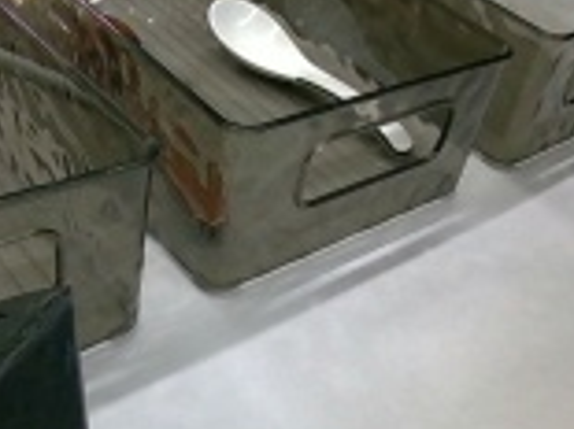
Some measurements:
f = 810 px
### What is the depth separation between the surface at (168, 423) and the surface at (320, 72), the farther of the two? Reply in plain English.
The additional distance from the camera to the surface at (320, 72), beyond the surface at (168, 423), is 6.6 inches.

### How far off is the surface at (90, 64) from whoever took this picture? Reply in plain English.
The camera sees the surface at (90, 64) at a depth of 12.6 inches.

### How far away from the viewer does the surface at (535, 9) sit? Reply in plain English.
Relative to the camera, the surface at (535, 9) sits at a depth of 21.1 inches.

